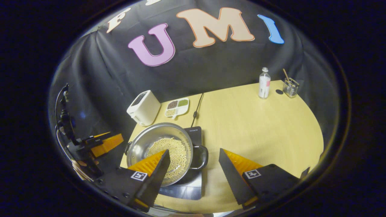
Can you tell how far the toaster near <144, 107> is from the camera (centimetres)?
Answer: 53.7 centimetres
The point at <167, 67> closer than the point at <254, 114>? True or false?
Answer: false
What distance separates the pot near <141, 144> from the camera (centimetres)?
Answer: 34.4 centimetres
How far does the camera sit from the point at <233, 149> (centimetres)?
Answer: 28.7 centimetres
